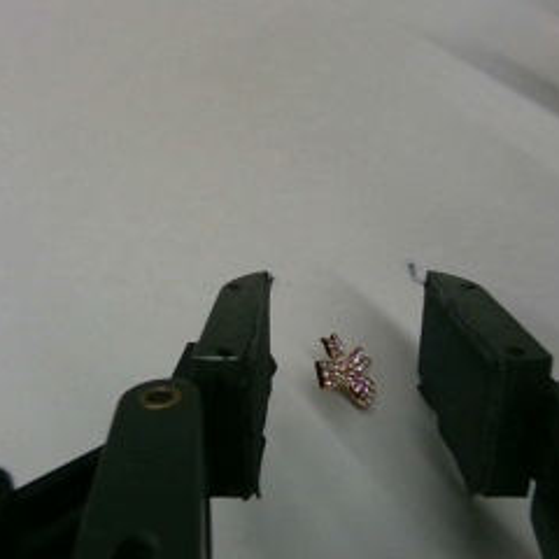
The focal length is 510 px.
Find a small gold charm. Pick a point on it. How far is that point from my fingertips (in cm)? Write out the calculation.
Where the fingertips would meet: at (342, 308), depth ≈ 11.2 cm
Small gold charm: at (345, 371), depth ≈ 12.0 cm
Forward = object depth − fingertip depth = 12.0 − 11.2 = 0.8 cm
Right of the fingertips ≈ 0.2 cm
Down from the fingertips ≈ 1.5 cm
Straight-line distance = √(forward² + right² + down²) = √(0.8² + 0.2² + 1.5²) = 1.7 cm
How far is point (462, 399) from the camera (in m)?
0.079
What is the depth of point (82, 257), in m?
0.149
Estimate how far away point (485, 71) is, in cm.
16.3
